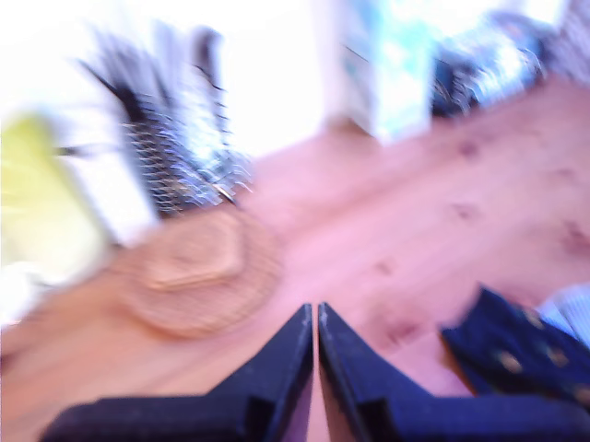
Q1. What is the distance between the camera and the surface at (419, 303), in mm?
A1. roughly 496 mm

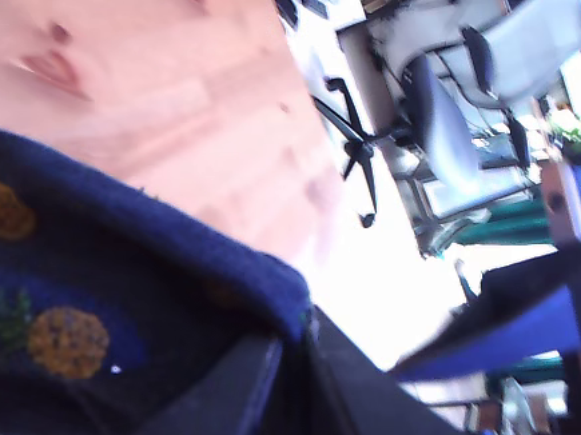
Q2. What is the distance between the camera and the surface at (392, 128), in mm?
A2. roughly 2418 mm

